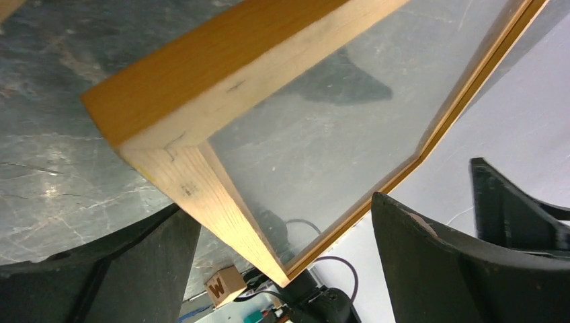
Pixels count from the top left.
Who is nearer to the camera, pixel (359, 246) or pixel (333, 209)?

pixel (333, 209)

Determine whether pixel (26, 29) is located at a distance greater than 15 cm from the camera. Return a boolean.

False

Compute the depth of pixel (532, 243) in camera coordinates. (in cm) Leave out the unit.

26.4

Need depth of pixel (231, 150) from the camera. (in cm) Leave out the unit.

16.6

